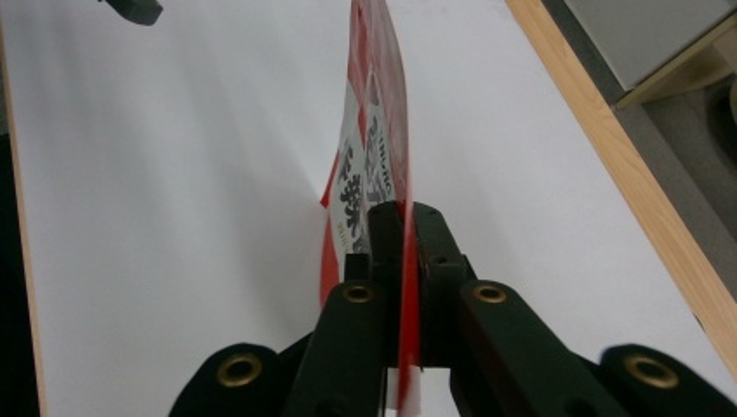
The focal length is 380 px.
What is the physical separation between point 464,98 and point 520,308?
1.156ft

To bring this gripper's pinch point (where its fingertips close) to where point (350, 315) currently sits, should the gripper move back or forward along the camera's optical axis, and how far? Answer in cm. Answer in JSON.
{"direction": "back", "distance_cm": 4.6}

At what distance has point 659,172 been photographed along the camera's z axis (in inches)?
51.06

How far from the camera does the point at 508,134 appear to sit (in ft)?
1.246

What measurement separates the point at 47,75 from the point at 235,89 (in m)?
0.138

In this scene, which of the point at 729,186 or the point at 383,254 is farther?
the point at 729,186

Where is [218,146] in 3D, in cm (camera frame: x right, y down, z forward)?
(-12.0, -4.9, 30.2)

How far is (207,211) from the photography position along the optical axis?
28.0cm

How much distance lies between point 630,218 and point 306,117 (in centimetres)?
33.2

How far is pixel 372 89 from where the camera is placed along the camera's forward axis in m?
0.129

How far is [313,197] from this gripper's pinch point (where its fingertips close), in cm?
20.0

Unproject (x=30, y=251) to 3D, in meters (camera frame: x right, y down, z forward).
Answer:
(-0.219, 0.028, 0.243)

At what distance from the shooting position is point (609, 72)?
134.5 centimetres

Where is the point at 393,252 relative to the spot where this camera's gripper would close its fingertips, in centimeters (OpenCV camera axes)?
(-0.3, 0.3, -2.7)

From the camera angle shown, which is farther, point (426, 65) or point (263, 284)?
point (426, 65)

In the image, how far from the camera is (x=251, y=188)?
0.967ft

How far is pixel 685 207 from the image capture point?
1.262 metres

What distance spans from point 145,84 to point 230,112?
71mm

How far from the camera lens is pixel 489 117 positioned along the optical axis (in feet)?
1.257

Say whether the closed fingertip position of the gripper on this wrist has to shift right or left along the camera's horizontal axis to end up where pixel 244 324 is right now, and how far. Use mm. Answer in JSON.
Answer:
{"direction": "left", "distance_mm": 93}

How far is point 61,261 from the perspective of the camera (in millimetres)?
245

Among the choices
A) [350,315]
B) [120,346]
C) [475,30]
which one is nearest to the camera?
[350,315]

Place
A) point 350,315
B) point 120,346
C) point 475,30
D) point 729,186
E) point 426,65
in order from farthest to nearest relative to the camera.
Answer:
point 729,186 > point 475,30 > point 426,65 > point 120,346 > point 350,315

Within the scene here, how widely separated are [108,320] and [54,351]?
1.21 inches

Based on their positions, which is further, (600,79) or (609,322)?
(600,79)

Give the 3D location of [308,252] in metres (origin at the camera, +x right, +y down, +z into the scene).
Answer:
(-0.045, 0.034, 0.285)

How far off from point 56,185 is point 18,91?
86mm
